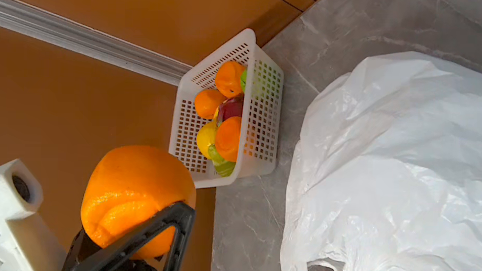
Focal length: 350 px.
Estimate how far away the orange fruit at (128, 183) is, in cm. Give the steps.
Physical span ≈ 5.0 cm
Endpoints: (113, 149), (145, 220)
Span in the image = √((145 − 113)² + (220 − 149)²) = 78 px
Depth = focal length × physical span / span in the image = 350 × 5.0 / 78 = 22.4 cm
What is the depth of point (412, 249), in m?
0.27
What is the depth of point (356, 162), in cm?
29.3
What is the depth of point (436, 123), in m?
0.27
